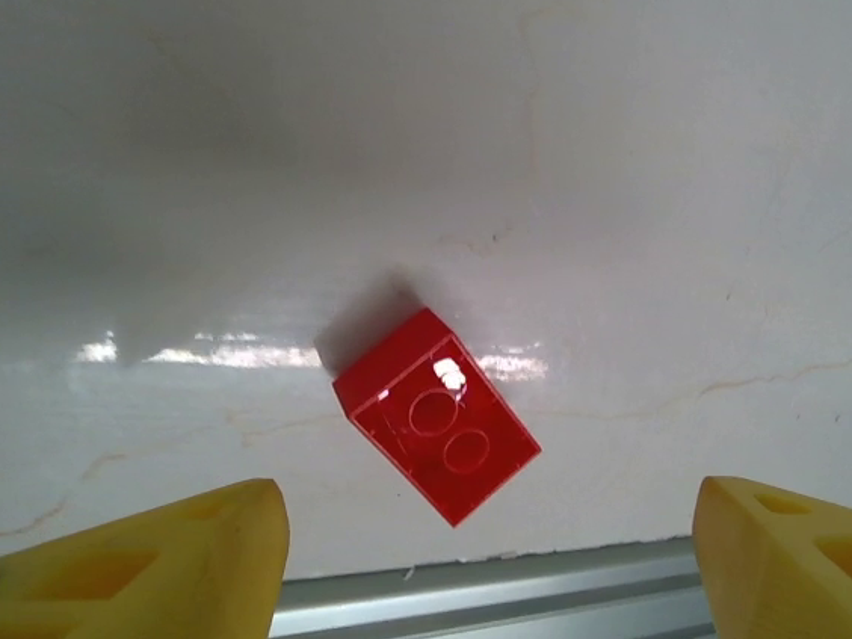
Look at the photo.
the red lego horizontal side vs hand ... Left
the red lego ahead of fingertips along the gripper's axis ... 4.6 cm
